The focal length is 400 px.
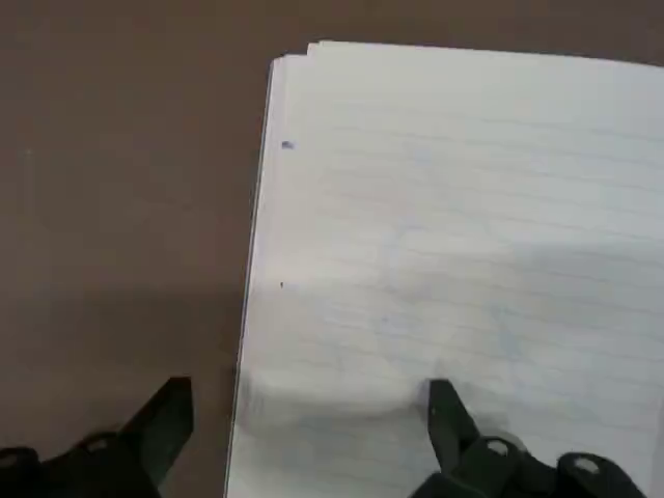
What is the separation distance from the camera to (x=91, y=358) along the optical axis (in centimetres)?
16.6

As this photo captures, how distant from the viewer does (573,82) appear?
0.139 meters

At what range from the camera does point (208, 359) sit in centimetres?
15.9

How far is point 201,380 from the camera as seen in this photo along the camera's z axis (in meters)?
0.159

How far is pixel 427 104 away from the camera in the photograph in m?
0.146

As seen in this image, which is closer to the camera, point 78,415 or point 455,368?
point 455,368

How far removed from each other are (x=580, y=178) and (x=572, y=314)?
48mm

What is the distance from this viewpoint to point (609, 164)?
138mm

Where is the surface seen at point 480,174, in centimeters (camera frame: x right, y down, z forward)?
(5.3, -2.9, 14.4)

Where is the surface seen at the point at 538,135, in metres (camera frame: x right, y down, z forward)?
(0.072, -0.042, 0.141)

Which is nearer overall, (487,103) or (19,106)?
(487,103)

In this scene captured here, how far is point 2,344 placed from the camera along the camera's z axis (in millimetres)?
171

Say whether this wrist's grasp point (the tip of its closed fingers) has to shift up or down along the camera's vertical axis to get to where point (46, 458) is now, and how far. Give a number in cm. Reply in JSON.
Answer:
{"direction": "down", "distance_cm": 3.5}

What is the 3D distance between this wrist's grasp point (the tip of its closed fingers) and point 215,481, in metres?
0.056

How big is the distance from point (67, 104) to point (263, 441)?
160 mm

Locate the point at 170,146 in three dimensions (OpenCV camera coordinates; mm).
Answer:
(-65, -43, 161)

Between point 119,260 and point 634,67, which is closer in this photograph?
point 634,67

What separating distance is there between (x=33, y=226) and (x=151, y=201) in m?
0.055

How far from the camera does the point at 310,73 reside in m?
0.152

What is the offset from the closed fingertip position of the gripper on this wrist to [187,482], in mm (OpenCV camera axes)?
(-51, 41, 5)

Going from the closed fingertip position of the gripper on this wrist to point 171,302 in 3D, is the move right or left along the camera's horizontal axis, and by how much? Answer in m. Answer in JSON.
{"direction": "left", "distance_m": 0.057}

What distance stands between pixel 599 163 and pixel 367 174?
8.0cm

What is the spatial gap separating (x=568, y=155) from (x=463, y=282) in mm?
57

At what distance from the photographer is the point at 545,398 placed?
14.1cm

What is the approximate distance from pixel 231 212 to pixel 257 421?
8.2cm
